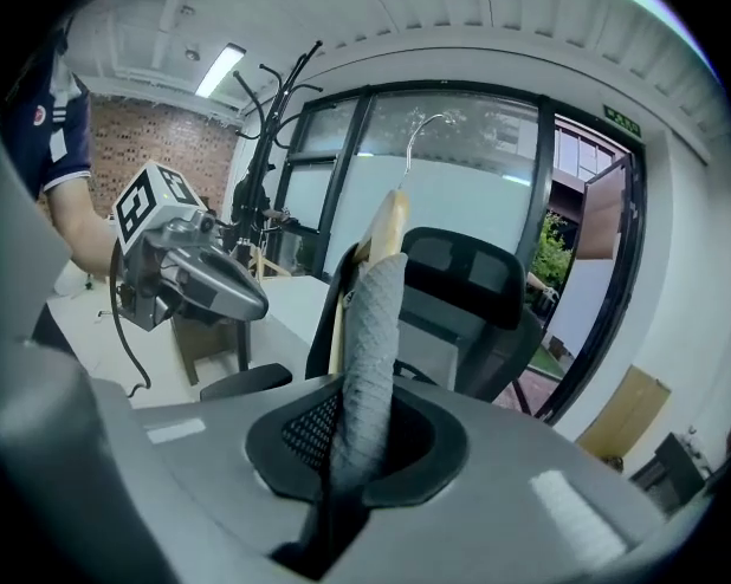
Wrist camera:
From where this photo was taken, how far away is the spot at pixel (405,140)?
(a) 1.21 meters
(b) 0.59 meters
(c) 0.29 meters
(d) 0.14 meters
(a)
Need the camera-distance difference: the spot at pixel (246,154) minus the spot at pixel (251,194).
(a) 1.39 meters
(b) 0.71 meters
(a)
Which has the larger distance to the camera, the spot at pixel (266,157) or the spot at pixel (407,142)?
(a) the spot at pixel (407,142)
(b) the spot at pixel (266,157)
(a)
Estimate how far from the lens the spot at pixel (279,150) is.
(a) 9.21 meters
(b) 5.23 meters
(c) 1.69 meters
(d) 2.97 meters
(c)
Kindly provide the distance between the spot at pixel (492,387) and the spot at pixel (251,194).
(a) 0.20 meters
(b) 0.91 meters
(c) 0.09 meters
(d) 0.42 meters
(b)
